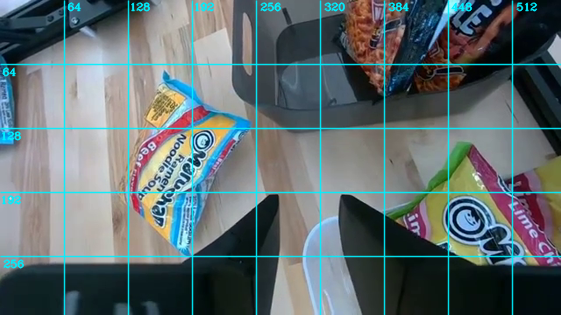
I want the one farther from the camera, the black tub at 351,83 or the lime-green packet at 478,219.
the black tub
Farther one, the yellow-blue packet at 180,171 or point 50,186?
point 50,186
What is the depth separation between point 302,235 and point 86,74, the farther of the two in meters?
roughly 0.126 meters
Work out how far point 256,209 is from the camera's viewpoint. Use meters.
roughly 0.090 meters
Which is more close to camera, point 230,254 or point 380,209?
point 230,254
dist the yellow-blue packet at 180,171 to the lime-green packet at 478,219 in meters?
roughly 0.212 meters
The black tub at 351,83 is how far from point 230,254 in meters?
roughly 0.236 meters
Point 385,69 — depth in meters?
roughly 0.177 meters
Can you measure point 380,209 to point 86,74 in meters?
roughly 0.399 meters
